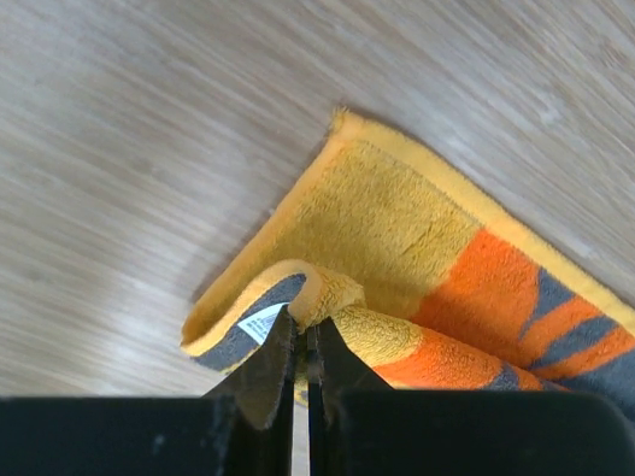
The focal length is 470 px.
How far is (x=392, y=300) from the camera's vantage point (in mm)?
195

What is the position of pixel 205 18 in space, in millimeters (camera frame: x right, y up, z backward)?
(-31, 61, -134)

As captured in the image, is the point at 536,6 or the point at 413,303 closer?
the point at 536,6

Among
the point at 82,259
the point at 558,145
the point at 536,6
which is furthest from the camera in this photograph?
the point at 82,259

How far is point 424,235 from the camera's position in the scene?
0.18 m

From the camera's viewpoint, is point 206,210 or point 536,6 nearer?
point 536,6

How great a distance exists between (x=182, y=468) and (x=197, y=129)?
13.5cm

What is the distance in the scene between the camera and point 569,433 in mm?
32

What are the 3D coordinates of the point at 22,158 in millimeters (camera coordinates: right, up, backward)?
(-98, 26, -156)

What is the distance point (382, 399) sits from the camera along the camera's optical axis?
0.03 metres

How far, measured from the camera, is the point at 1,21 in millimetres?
133

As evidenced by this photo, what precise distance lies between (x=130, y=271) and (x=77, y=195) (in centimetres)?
3.6

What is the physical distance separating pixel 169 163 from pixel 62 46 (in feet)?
0.14

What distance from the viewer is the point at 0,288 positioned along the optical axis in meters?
0.19

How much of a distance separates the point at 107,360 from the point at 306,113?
14.8 cm

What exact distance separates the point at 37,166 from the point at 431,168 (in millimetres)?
133

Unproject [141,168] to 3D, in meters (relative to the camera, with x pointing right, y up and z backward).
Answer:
(-0.059, 0.023, -0.160)

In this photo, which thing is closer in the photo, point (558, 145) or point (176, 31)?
point (176, 31)

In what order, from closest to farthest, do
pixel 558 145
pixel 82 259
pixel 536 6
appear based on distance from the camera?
pixel 536 6 → pixel 558 145 → pixel 82 259

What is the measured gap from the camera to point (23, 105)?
146mm

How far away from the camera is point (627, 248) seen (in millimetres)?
185

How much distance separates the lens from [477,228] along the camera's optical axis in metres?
0.18
